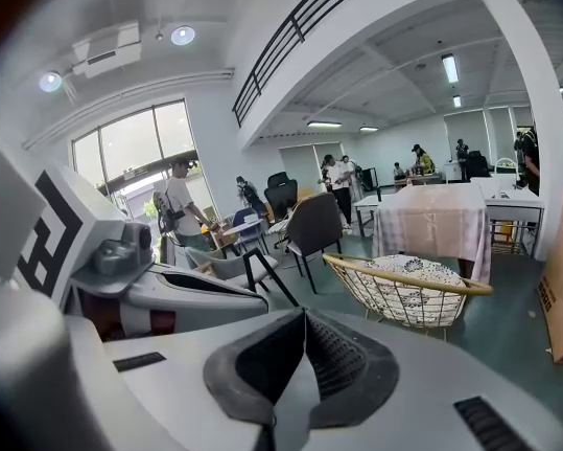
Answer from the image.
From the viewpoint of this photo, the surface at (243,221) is 228 cm away.
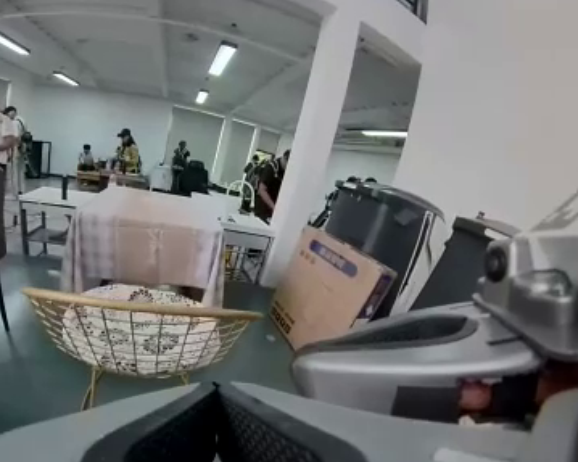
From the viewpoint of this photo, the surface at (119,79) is 415 cm away.
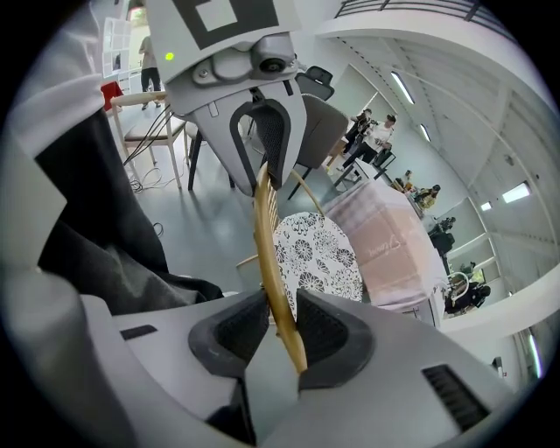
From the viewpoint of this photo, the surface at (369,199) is 57 cm away.
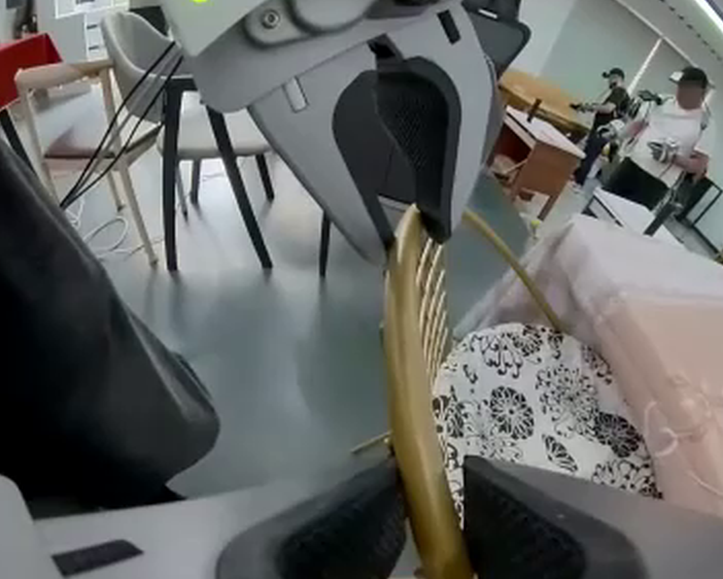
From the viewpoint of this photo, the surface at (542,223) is 176 cm away.
